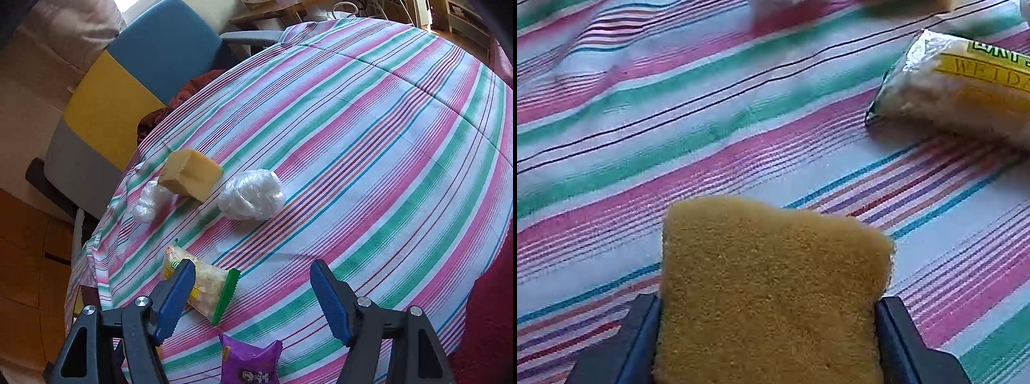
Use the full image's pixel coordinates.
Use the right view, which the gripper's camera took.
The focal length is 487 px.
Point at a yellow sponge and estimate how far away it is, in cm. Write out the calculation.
Position in the image: (770, 307)
Endpoints: (661, 308), (875, 324)
Size in the image = sqrt((875 - 661)^2 + (324 - 308)^2) = 215 px
Physical size: about 5.0 cm
Depth = focal length * physical size / size in the image = 487 * 5.0 / 215 = 11.3 cm
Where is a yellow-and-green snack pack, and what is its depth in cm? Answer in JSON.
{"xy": [996, 106], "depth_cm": 17.4}
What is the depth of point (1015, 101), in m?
0.172
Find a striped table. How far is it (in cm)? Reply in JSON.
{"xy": [581, 118], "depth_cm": 21.6}
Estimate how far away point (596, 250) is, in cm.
16.5
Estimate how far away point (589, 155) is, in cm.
19.9
